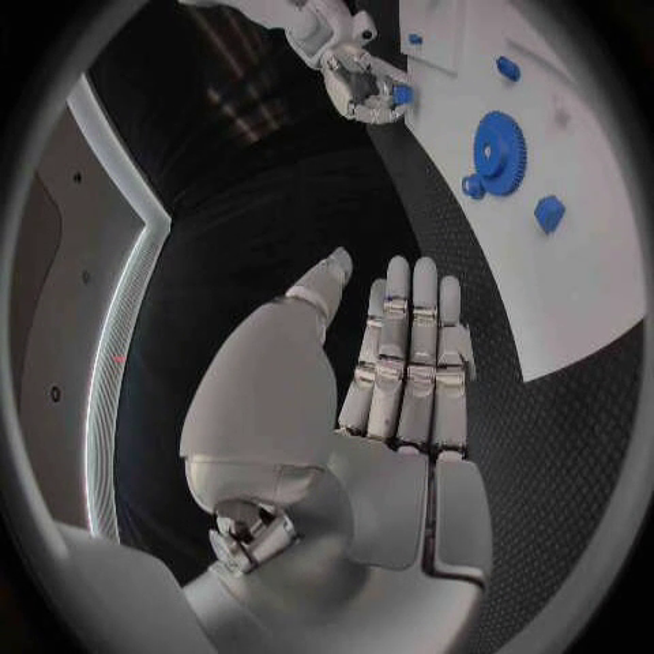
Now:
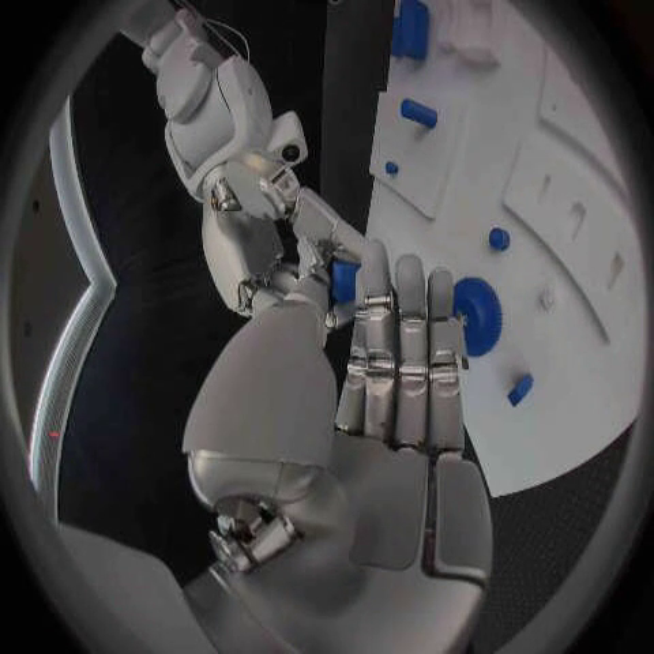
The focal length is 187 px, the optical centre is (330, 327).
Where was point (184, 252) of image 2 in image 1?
[232, 178]
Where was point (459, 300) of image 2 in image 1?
[481, 129]
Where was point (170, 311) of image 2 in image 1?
[222, 230]
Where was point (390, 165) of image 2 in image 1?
[415, 37]
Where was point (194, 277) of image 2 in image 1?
[243, 197]
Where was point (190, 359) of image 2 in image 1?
[241, 268]
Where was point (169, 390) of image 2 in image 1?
[222, 297]
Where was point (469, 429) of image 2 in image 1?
[505, 289]
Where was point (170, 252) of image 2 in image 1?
[218, 180]
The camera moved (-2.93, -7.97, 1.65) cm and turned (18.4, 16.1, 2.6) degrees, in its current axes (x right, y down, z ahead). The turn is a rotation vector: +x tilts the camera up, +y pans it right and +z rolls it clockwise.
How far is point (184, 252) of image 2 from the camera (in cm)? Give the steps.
Same point in image 1: (232, 178)
Lens distortion: too large to triangulate
Depth by eye ≈ 137.4 cm
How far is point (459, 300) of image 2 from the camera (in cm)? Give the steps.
Same point in image 1: (481, 129)
Lens distortion: too large to triangulate
Depth by eye ≈ 14.5 cm
